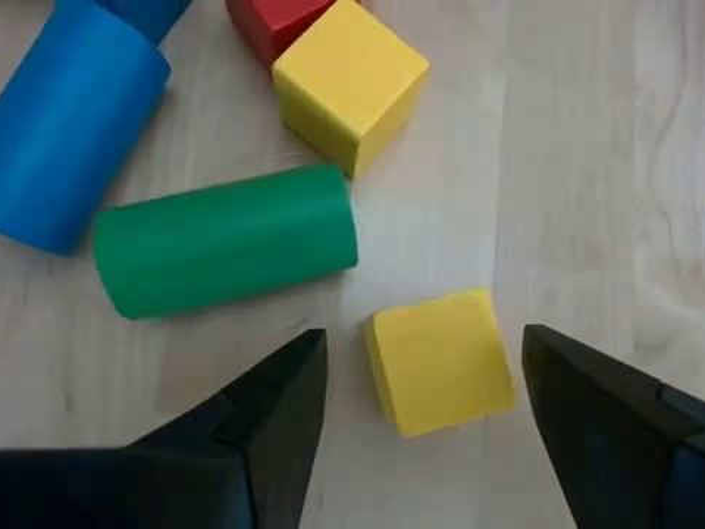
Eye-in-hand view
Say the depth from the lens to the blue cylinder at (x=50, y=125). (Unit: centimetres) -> Somewhere near 11.8 centimetres.
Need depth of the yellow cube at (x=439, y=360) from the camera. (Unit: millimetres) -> Roughly 111 millimetres.
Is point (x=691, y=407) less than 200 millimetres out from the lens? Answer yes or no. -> yes
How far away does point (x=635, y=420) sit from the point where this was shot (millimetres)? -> 63 millimetres, roughly.
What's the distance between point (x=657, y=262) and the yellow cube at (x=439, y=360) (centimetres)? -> It's about 9.2 centimetres.
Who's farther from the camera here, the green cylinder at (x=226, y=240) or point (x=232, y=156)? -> The more distant is point (x=232, y=156).
